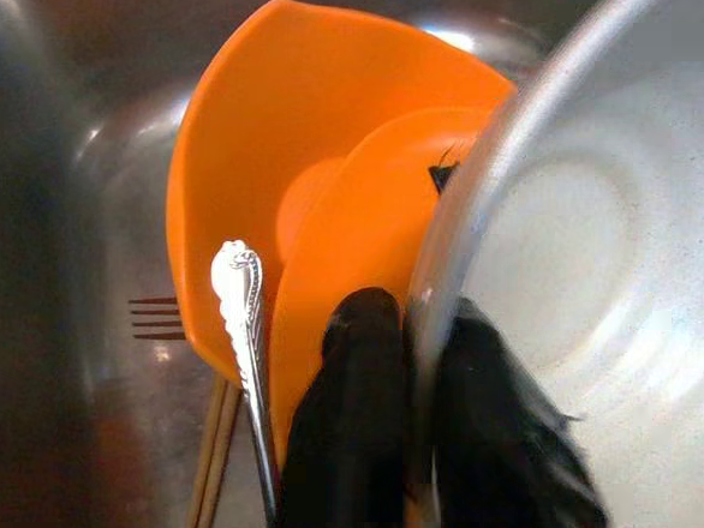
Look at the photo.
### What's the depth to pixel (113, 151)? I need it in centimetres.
25.7 cm

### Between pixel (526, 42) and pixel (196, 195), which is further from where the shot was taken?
Pixel (526, 42)

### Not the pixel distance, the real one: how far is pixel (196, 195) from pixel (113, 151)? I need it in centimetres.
10.3 cm

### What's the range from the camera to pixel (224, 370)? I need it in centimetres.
18.1 cm

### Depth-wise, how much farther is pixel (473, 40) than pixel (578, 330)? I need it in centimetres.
16.3 cm

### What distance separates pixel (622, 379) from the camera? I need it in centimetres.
15.0 cm

